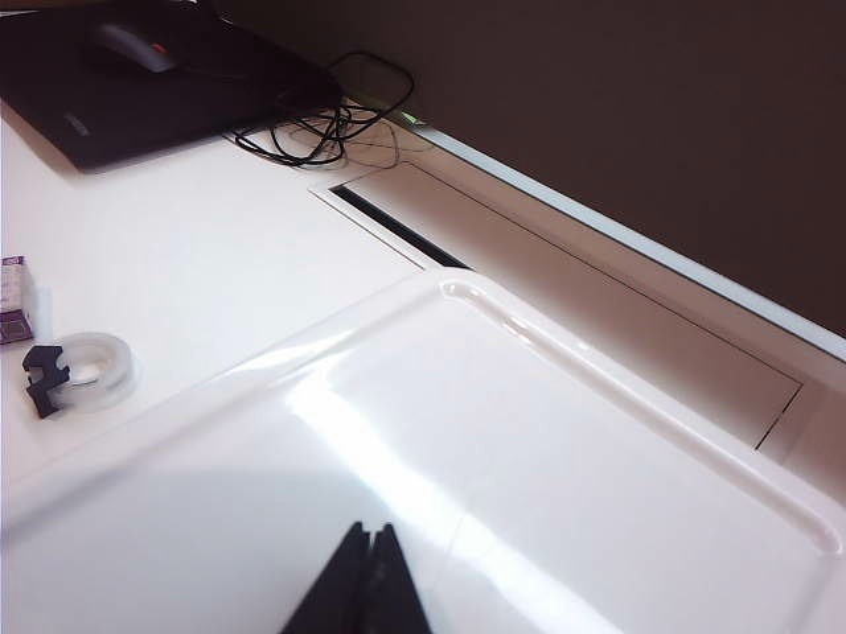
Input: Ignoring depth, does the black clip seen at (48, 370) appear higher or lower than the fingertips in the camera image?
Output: higher
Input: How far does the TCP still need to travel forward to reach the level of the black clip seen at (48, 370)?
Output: about 188 mm
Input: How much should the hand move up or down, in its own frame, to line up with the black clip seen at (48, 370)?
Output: down by 109 mm
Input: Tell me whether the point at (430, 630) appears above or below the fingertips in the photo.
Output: below
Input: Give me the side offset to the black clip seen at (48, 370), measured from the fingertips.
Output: left by 195 mm
